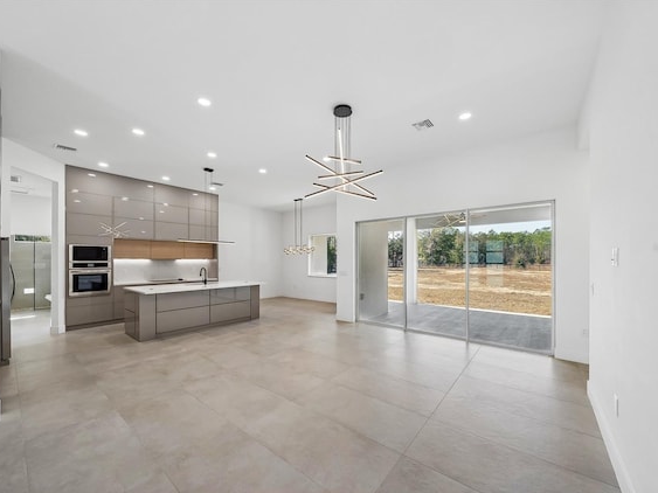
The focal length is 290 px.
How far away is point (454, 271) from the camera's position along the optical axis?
5.30 metres

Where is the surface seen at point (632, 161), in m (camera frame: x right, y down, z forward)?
(1.76, -0.49, 1.73)

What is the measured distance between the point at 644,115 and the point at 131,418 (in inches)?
163

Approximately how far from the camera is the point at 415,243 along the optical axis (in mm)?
5866

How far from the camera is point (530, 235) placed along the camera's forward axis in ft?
15.1

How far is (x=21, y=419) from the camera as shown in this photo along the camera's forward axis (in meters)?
2.46

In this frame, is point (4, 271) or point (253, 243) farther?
point (253, 243)

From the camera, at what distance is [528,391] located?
3145 mm

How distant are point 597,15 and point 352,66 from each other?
1940mm

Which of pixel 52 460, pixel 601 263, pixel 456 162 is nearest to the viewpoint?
pixel 52 460

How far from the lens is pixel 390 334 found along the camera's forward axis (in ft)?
18.0

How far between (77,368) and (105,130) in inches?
131

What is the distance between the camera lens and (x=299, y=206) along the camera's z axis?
1013cm

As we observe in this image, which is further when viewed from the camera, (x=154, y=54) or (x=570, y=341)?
(x=570, y=341)

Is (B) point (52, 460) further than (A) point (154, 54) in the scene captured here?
No

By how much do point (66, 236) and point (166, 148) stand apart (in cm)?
290

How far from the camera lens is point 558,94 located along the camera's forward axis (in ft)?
11.1

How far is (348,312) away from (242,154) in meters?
3.98

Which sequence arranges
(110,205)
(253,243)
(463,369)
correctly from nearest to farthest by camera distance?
(463,369) < (110,205) < (253,243)

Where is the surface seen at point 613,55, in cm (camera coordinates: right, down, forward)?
(206, -139, 217)

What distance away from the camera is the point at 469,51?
8.82ft

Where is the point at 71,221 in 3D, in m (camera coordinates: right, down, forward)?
(-5.17, -0.50, 5.70)

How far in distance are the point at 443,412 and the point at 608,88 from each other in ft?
9.87
